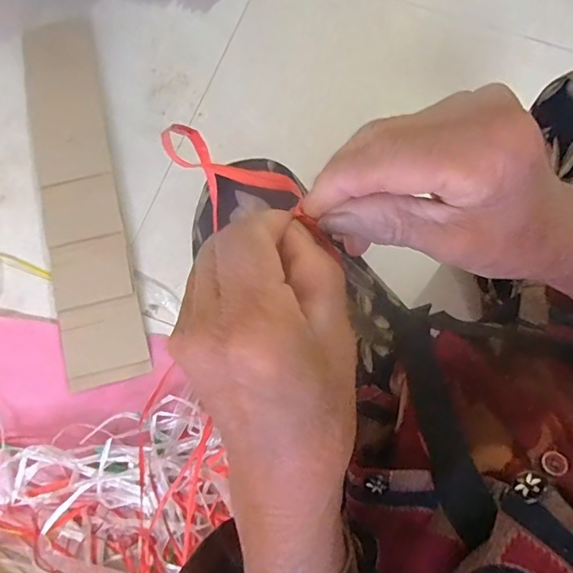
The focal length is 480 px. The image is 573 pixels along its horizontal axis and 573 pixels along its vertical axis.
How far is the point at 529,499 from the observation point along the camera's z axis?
0.633 feet

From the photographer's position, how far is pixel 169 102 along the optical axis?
91.6 centimetres

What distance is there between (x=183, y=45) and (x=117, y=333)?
1.878ft

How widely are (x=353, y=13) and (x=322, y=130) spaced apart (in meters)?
0.245

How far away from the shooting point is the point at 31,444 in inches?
28.56

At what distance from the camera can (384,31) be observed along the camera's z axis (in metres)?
0.956

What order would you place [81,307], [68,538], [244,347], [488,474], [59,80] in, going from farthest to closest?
1. [59,80]
2. [81,307]
3. [68,538]
4. [488,474]
5. [244,347]

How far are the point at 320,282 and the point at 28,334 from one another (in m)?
0.756

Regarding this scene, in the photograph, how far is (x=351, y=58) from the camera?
94.1 centimetres

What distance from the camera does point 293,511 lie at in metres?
0.189

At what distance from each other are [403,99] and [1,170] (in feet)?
2.545

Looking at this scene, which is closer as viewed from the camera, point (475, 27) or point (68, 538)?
point (68, 538)

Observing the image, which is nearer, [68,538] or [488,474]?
[488,474]

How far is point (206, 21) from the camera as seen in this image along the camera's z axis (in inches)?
37.46

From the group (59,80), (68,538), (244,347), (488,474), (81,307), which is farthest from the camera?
(59,80)

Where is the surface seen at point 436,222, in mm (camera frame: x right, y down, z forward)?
(59, -25, 189)

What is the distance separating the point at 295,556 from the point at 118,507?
0.589 meters

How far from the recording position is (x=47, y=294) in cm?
81.5

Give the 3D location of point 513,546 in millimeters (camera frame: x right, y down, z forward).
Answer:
(87, 100, 184)

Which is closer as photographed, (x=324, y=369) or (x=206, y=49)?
(x=324, y=369)

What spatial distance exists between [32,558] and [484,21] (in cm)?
124.3

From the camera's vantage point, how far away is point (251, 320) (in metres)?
0.152

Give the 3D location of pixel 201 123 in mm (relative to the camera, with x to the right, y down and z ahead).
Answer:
(-163, -314, 923)
